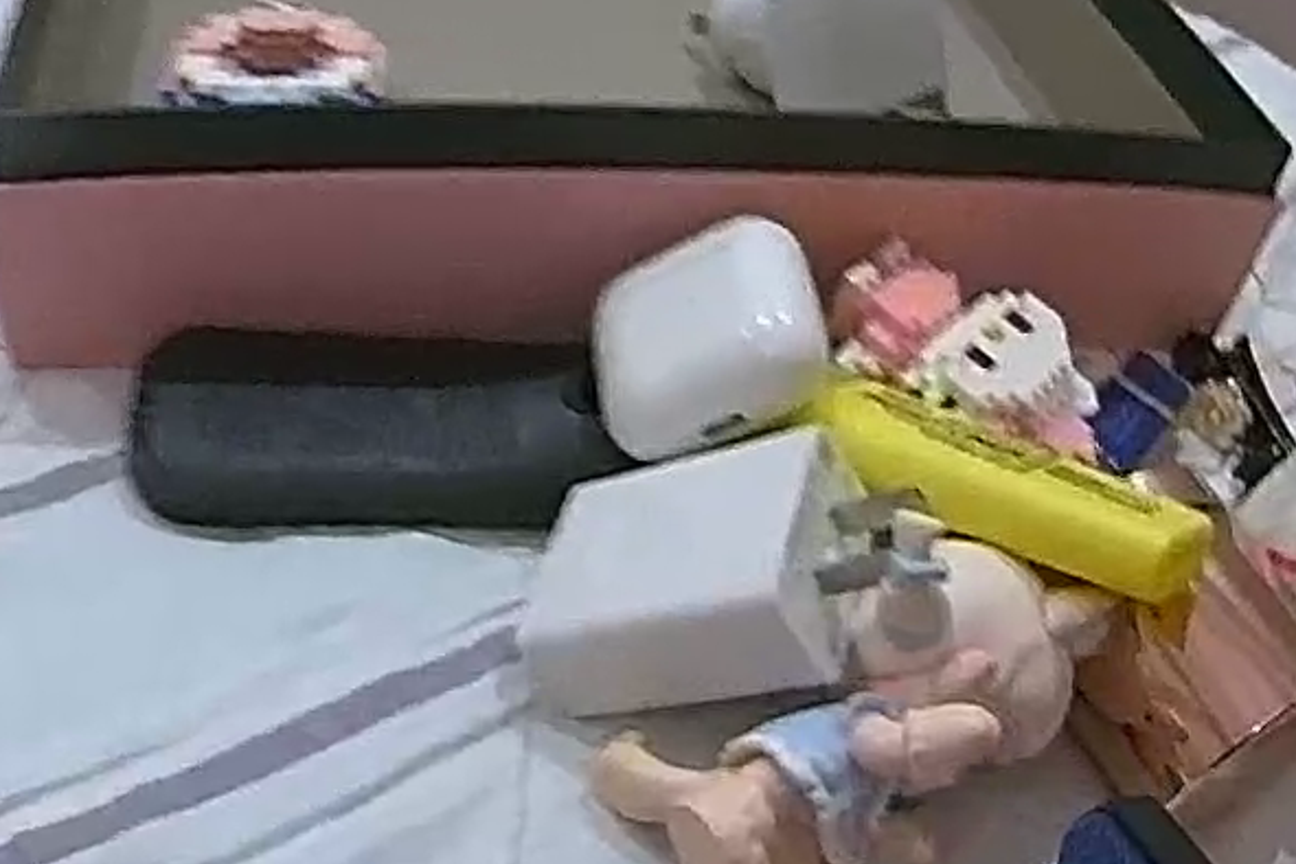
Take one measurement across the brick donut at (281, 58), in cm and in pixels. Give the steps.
Actual span ≈ 5.0 cm
Edge pixels: (174, 52), (384, 52)
Span in the image = 384 − 174 = 210 px
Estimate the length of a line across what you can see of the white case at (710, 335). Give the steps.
Actual span ≈ 4.1 cm
Edge pixels: (597, 372), (818, 301)
Span in the image = √((818 − 597)² + (372 − 301)²) = 232 px
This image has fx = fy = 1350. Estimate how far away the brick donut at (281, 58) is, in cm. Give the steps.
Depth = focal length × actual span / span in the image = 1350 × 5.0 / 210 = 32.1 cm
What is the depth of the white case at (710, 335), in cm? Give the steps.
Depth = focal length × actual span / span in the image = 1350 × 4.1 / 232 = 23.9 cm
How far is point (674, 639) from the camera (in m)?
0.204
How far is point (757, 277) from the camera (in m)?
0.236
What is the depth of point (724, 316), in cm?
23.4
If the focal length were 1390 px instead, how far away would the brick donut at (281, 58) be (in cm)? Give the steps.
Depth = focal length × actual span / span in the image = 1390 × 5.0 / 210 = 33.1 cm
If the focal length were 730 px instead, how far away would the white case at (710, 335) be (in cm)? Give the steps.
Depth = focal length × actual span / span in the image = 730 × 4.1 / 232 = 12.9 cm
